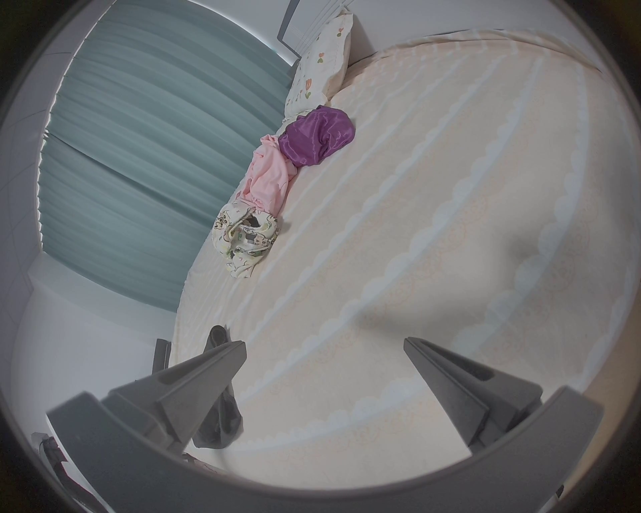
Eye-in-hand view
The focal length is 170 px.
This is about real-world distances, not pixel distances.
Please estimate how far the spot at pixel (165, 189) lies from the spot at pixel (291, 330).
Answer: Roughly 185.4cm.
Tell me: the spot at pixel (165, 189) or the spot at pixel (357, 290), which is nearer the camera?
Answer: The closer one is the spot at pixel (357, 290).
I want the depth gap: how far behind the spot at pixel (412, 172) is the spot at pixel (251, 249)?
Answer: That's about 13.4cm.
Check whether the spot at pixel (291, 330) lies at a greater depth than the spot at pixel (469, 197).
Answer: Yes
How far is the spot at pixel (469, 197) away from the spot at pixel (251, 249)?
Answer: My estimate is 30.7cm.
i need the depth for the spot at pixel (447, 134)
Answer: Roughly 13.9cm from the viewpoint.
